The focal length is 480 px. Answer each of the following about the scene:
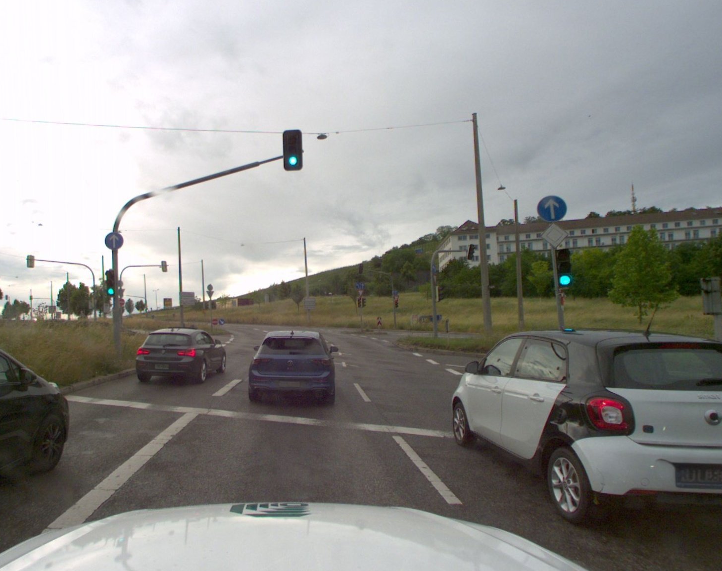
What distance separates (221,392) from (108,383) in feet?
11.1

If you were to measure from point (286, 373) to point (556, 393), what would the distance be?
5.41m

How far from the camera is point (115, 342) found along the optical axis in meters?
15.3

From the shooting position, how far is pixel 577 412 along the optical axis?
13.7 ft

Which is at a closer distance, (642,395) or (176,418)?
(642,395)

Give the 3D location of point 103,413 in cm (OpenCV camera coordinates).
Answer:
(-446, 217, 748)

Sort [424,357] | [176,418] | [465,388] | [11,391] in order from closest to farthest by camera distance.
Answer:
[11,391], [465,388], [176,418], [424,357]

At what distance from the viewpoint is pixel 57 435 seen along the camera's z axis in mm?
4593

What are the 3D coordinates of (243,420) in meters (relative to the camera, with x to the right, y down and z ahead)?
(-2.11, 2.37, 8.18)

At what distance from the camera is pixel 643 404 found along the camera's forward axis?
3931 millimetres

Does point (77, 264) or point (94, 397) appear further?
point (77, 264)

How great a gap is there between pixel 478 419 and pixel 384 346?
2073 cm

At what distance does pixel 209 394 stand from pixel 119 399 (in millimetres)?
1967

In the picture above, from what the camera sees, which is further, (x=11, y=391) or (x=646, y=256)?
(x=646, y=256)

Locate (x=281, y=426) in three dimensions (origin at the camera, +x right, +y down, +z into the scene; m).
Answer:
(-1.50, 2.56, 8.57)

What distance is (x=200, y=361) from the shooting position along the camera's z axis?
38.4 feet

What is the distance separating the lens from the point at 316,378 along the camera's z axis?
885 centimetres

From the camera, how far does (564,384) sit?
4650 millimetres

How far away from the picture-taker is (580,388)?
421 centimetres

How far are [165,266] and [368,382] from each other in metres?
34.0

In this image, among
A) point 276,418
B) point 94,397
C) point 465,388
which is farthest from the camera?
point 94,397

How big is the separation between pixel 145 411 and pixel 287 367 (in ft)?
8.86

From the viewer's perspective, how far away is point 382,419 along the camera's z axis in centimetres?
801
